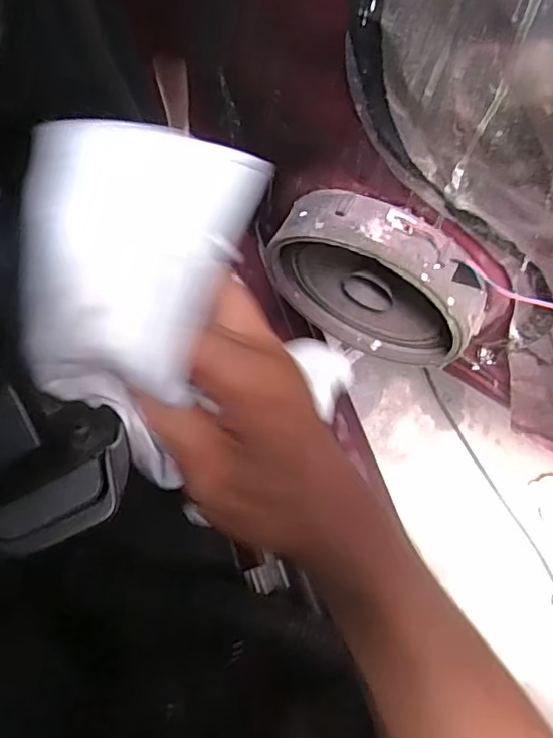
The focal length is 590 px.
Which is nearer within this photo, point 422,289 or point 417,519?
point 422,289

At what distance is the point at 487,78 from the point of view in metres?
0.259

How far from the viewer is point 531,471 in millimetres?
910

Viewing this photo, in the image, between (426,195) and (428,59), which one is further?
(426,195)

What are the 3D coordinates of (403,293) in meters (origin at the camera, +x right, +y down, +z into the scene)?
(0.098, -0.058, 0.453)

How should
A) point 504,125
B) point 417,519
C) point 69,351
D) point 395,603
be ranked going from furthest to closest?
point 417,519, point 504,125, point 395,603, point 69,351

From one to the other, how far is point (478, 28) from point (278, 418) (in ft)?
0.588

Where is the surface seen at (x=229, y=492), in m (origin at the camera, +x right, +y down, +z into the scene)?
(-0.018, 0.049, 0.232)

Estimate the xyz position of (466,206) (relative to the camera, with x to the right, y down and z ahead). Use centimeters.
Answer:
(11.4, -9.7, 35.2)

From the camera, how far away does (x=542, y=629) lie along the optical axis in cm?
87.1

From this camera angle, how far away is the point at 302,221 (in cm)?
41.2

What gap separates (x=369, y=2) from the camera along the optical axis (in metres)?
0.259

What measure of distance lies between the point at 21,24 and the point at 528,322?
0.364 metres

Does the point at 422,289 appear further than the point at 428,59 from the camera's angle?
Yes

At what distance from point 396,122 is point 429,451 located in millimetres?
705

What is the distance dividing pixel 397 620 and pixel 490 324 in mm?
283

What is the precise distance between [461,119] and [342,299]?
22.7 cm

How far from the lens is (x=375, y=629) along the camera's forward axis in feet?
0.836

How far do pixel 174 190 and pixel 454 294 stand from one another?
0.816 feet

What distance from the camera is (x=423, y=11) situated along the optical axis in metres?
0.249

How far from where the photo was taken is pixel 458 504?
0.932m

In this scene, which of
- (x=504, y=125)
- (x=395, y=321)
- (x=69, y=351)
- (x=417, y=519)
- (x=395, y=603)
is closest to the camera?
(x=69, y=351)

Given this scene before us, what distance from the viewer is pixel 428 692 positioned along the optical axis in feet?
0.834
